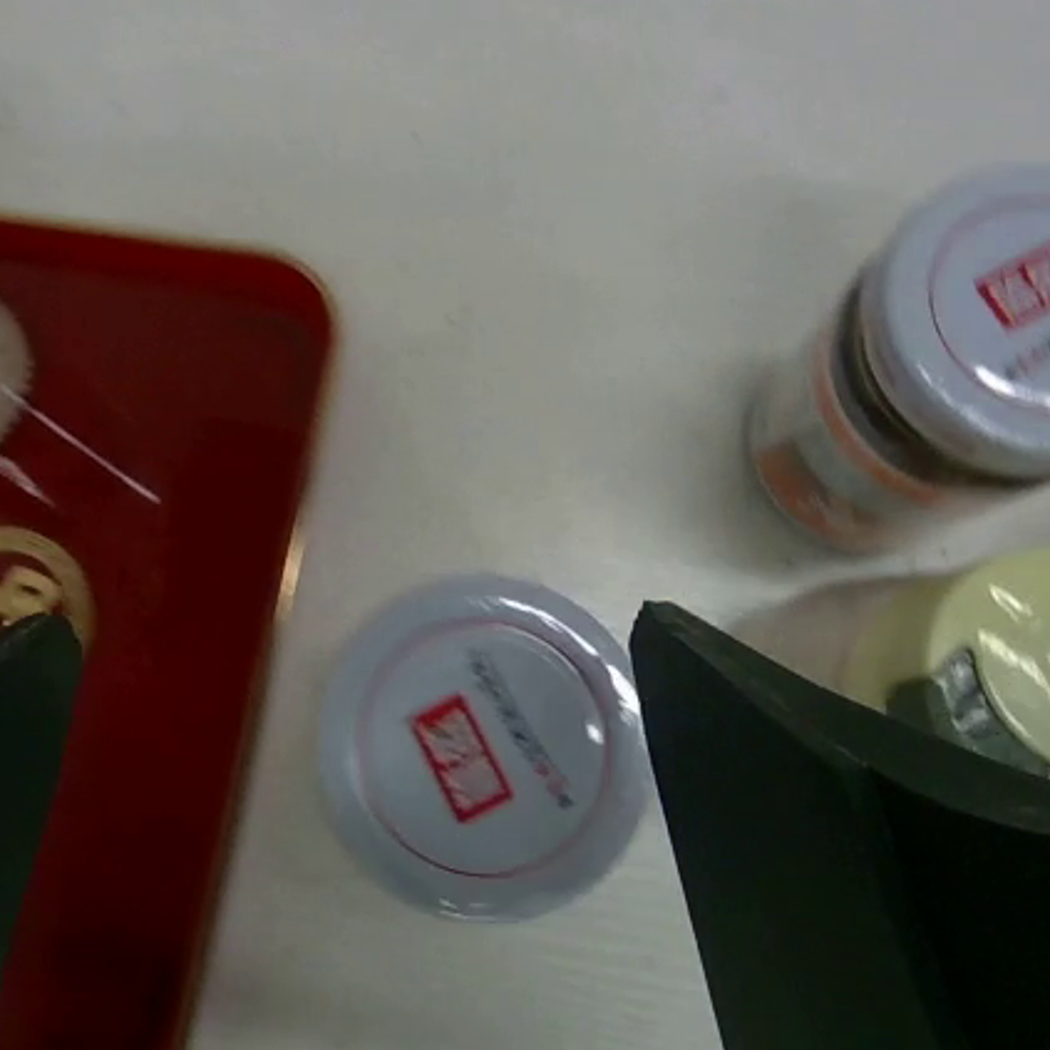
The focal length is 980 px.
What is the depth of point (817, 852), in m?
0.085
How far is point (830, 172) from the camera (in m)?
0.308
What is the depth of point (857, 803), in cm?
7.7
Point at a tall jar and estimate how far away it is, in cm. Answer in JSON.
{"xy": [989, 358], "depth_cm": 19.0}
